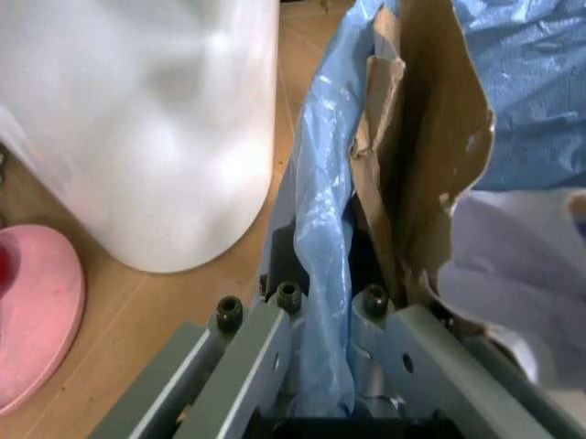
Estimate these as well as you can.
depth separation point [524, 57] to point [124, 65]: 0.074 meters
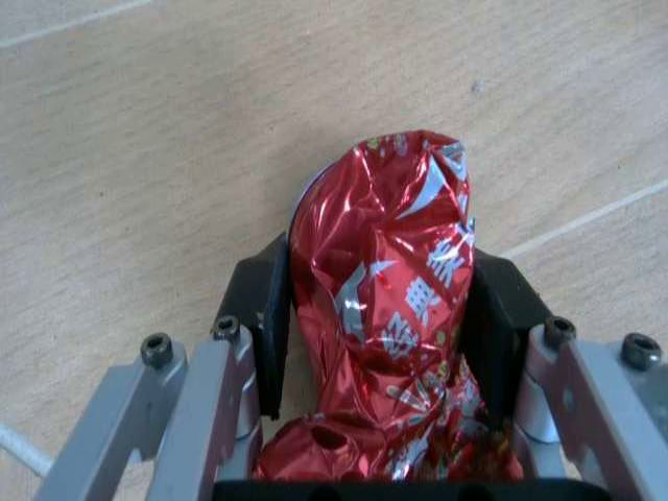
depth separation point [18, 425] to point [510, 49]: 0.035 meters
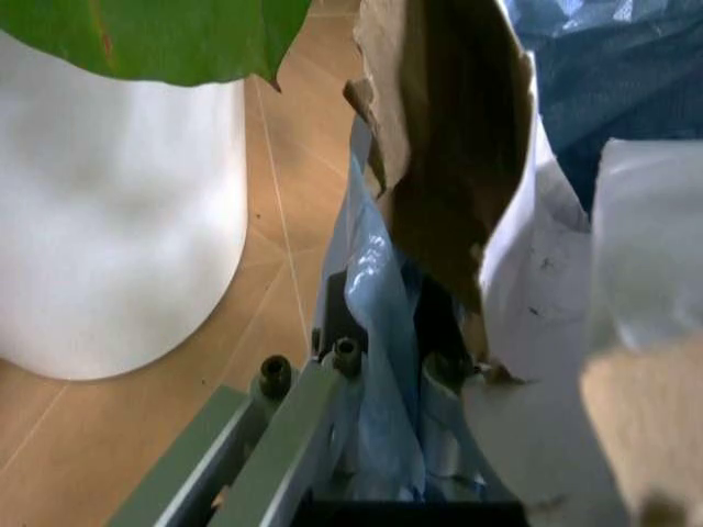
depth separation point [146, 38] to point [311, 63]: 0.561 meters
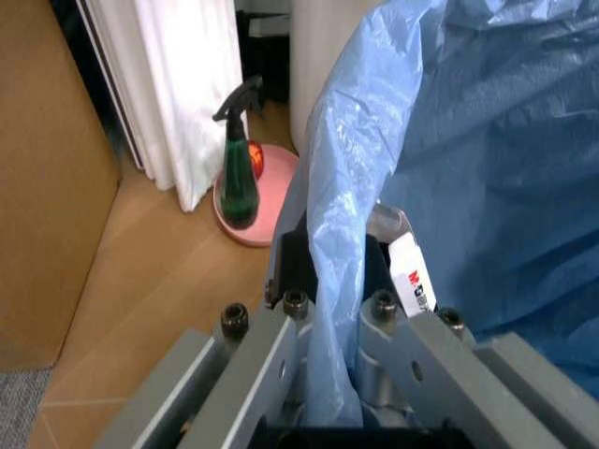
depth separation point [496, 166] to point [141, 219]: 0.421 meters
